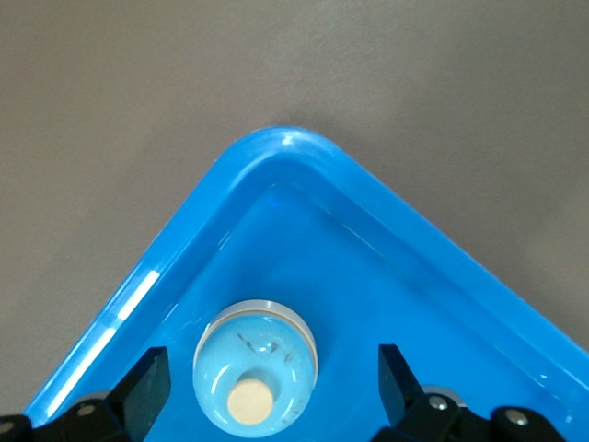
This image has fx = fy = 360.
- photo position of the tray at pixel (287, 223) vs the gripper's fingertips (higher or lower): Higher.
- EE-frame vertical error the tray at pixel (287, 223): 5.6 centimetres up.
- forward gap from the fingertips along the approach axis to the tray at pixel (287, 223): 3.4 centimetres.
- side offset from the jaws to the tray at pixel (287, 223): 0.6 centimetres to the right.
